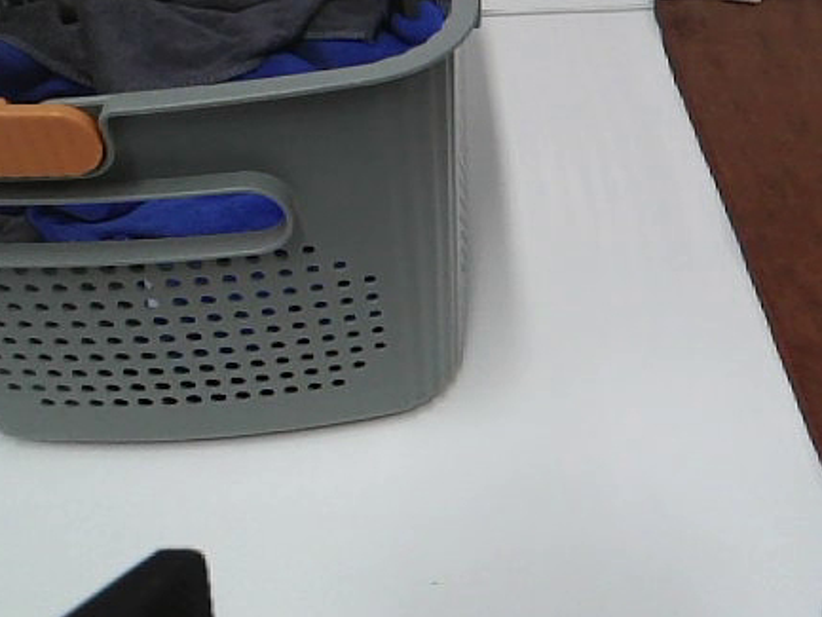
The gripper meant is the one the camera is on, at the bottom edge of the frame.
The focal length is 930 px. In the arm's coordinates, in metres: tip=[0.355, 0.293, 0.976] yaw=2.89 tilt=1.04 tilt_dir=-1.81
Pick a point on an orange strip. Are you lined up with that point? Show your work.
Orange strip: pixel (6, 139)
Where the gripper would land if it went straight down: below the image
Offset right in the image: about -0.151 m
Offset up in the image: about 0.179 m
Image right, in the arm's axes = (cos(yaw), sin(yaw)) = (cos(2.89), sin(2.89)) = (-0.969, 0.249)
Image up, in the arm's axes = (-sin(yaw), cos(yaw)) = (-0.249, -0.969)
Move = offset right * image right + offset up * image up = -0.151 * (-0.969, 0.249) + 0.179 * (-0.249, -0.969) = (0.102, -0.211) m
Target = tip + move = (0.355, 0.293) + (0.102, -0.211) = (0.457, 0.082) m
Distance to move = sqrt(0.102^2 + (-0.211)^2) = 0.234 m
Lined up (within 0.02 m)? 0.234 >= 0.02, so no
